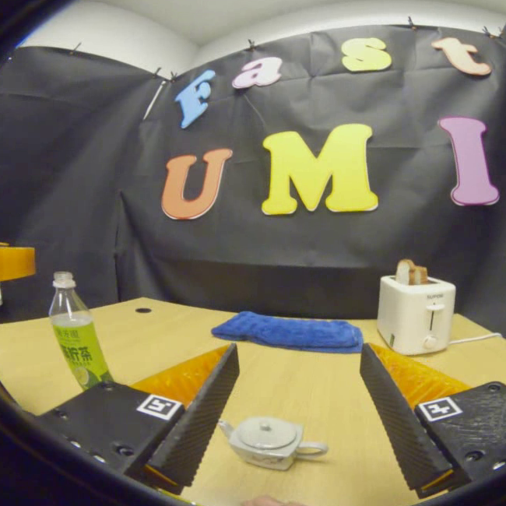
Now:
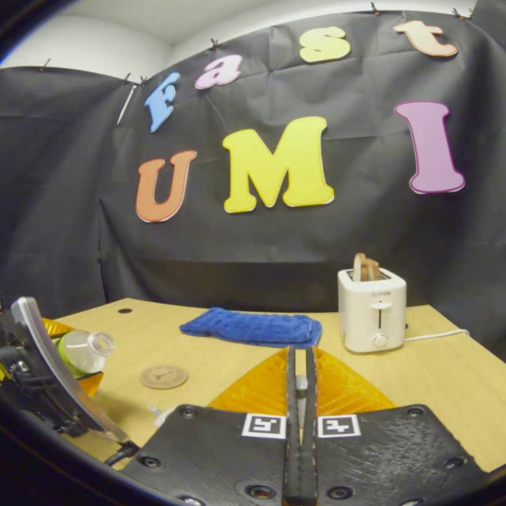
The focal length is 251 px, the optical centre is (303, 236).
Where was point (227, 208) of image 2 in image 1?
[265, 209]
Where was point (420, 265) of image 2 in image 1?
[455, 273]
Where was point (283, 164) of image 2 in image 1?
[327, 169]
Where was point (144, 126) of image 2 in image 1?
[174, 121]
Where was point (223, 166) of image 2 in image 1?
[262, 166]
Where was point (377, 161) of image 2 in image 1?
[419, 171]
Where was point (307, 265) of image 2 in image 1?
[346, 271]
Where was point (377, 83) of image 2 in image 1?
[418, 96]
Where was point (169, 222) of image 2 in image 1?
[199, 220]
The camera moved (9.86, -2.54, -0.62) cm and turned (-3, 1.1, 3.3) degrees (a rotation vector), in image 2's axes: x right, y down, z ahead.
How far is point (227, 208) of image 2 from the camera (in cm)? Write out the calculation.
Same point in image 1: (265, 209)
Lens distortion: too large to triangulate
Depth ≈ 73.2 cm
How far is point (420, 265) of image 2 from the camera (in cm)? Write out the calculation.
Same point in image 1: (455, 273)
Lens distortion: too large to triangulate
Depth ≈ 60.2 cm
